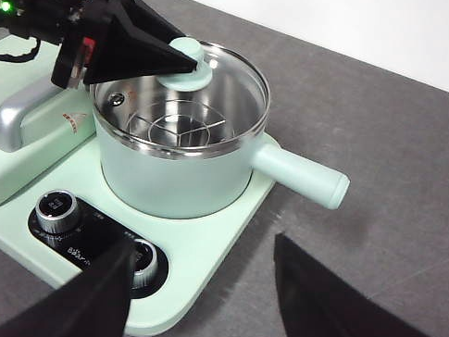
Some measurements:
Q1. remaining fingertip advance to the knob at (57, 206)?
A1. Close to 20 cm.

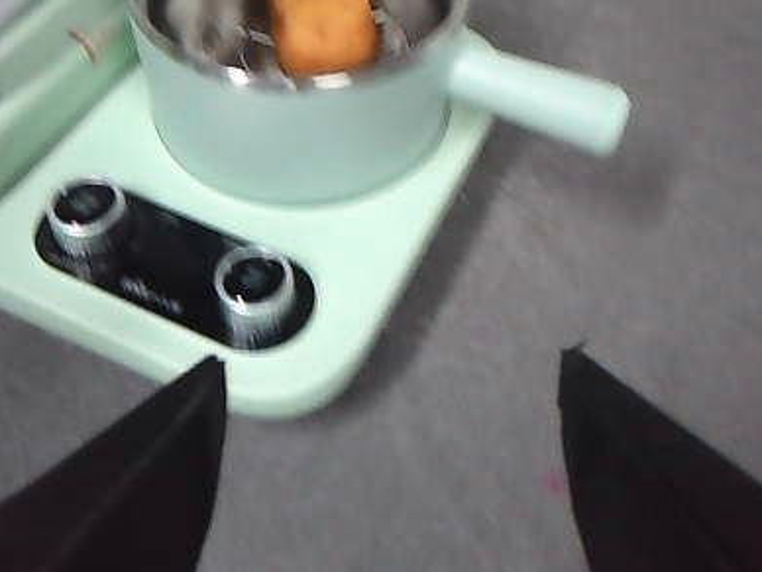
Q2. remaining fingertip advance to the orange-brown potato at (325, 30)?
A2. Close to 28 cm.

